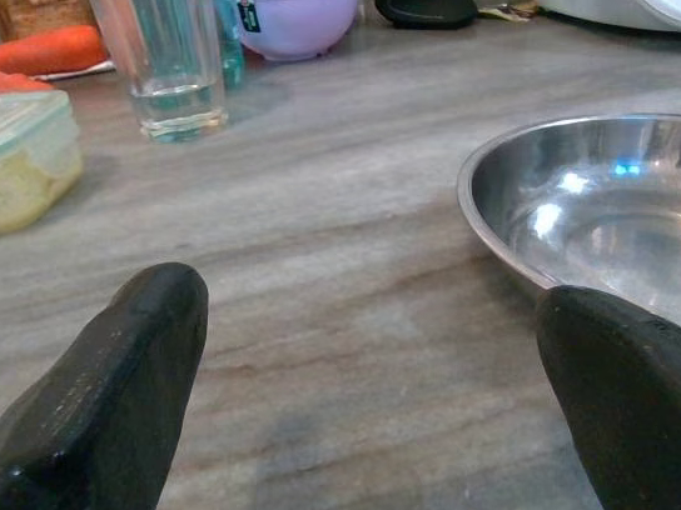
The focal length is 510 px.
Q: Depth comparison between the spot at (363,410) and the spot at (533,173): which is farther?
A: The spot at (533,173).
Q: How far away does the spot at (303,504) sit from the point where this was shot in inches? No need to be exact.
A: 5 inches.
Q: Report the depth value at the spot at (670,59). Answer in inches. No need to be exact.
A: 15 inches.
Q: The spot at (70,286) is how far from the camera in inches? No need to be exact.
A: 8 inches.
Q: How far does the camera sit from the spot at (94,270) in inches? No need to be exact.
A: 8 inches.
